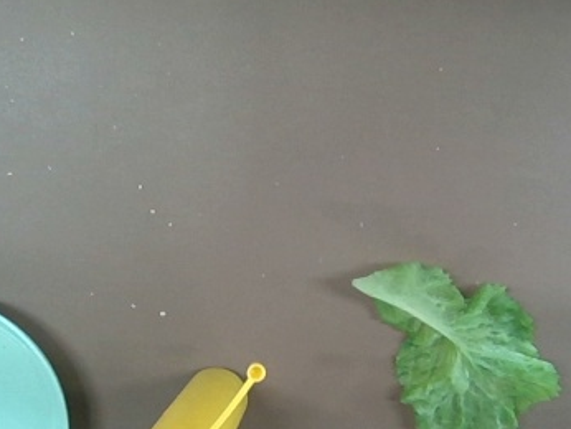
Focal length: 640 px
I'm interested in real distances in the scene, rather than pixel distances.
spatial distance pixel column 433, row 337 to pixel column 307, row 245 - 11.5cm
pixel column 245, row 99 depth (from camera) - 47.5cm
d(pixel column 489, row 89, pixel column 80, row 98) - 29.6cm
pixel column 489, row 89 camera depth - 46.0cm
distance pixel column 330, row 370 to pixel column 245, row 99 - 21.1cm
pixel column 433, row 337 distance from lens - 45.6cm
